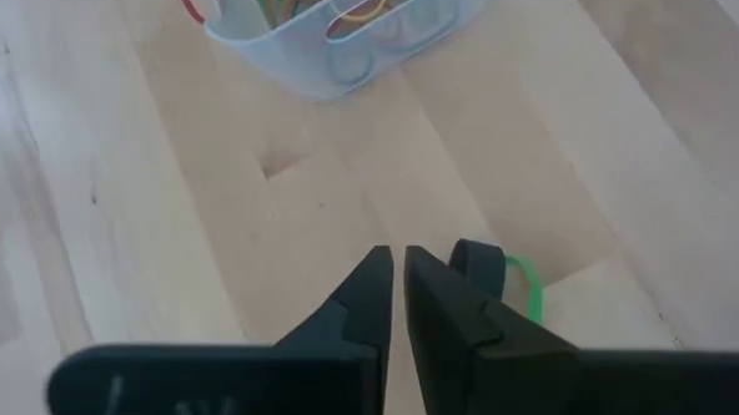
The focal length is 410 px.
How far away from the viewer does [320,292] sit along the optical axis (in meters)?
0.212

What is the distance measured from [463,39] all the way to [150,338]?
240 mm

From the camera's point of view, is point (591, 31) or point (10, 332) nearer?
point (591, 31)

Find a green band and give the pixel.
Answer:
(517, 281)

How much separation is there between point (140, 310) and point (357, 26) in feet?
0.649

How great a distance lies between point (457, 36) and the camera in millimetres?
217

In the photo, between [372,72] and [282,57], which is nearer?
[282,57]

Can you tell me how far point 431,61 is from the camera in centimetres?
21.8

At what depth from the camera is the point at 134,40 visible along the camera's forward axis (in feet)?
0.860

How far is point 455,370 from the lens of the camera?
0.235 feet

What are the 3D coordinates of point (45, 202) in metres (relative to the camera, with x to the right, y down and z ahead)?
(-0.213, -0.003, 0.258)

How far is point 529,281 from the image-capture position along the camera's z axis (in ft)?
0.626

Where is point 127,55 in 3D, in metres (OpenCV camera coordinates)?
(-0.160, -0.101, 0.262)

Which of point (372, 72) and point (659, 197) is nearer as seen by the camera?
point (659, 197)

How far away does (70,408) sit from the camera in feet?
0.115

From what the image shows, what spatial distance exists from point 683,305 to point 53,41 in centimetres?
40.6

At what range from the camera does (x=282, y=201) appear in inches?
8.80

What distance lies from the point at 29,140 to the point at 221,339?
7.87 inches
